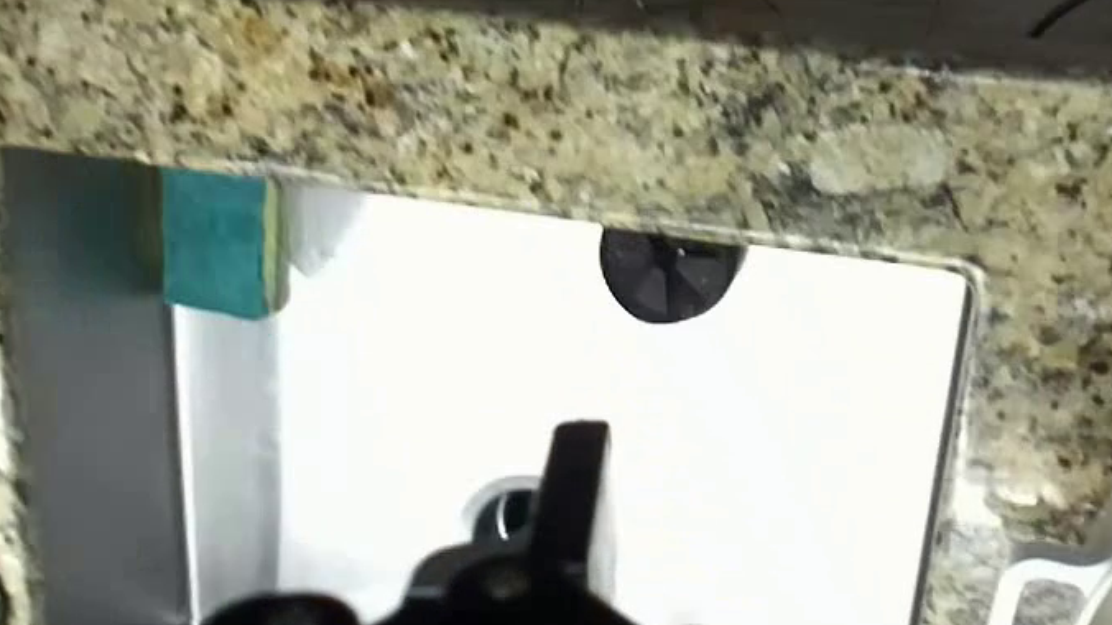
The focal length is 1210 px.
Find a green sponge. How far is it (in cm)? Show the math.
Position in the image: (222, 226)
Endpoints: (162, 243), (283, 243)
Size in the image = 283 - 162 = 121 px
Actual size ~ 8.0 cm
Distance from the camera = focal length * actual size / size in the image = 1210 * 8.0 / 121 = 80.0 cm
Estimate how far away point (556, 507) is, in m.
0.132
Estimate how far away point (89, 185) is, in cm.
71.4
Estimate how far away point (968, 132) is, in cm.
52.0
